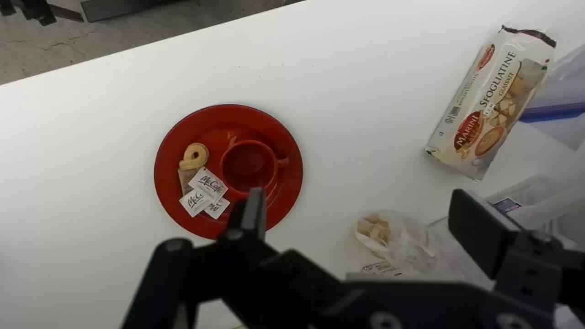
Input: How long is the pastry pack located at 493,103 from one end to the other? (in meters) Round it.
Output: 0.27 m
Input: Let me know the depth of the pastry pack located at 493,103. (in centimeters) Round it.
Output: 59 cm
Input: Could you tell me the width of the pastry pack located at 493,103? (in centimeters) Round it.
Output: 12 cm
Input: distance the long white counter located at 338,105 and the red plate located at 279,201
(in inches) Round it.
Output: 8 in
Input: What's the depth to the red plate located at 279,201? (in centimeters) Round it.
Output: 63 cm
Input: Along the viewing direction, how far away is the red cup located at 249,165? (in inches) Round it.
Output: 23 in
